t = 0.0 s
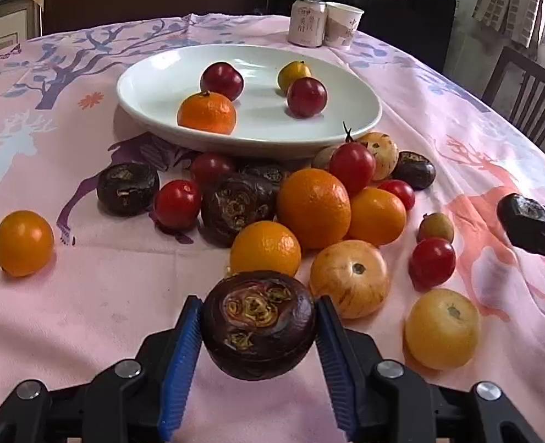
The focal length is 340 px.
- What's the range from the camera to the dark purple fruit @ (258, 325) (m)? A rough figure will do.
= 0.10
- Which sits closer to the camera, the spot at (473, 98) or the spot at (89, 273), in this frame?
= spot at (89, 273)
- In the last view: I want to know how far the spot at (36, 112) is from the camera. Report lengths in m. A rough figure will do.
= 0.29
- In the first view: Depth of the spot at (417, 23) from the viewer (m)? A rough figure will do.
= 1.28
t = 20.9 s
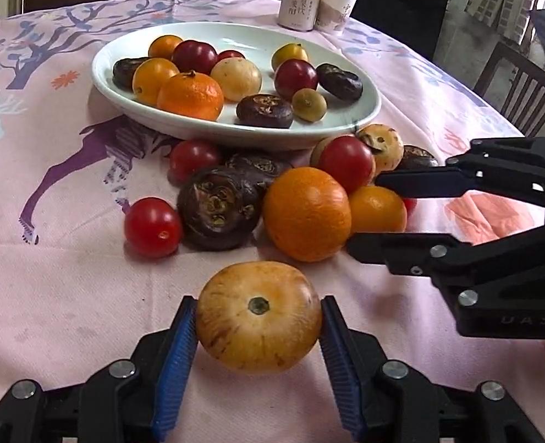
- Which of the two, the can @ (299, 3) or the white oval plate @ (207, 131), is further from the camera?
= can
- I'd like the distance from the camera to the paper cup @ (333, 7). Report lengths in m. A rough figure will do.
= 0.50
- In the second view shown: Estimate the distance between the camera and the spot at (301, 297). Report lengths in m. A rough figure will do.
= 0.11
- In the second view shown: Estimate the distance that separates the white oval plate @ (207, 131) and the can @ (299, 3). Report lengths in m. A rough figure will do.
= 0.44
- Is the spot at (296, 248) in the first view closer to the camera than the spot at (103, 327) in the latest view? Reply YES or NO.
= NO
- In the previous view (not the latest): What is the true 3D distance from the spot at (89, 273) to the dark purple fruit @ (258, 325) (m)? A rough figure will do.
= 0.12
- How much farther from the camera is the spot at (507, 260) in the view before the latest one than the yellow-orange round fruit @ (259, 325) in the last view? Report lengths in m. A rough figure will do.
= 0.11
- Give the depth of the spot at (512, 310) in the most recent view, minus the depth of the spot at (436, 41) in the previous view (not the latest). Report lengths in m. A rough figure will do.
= -1.27
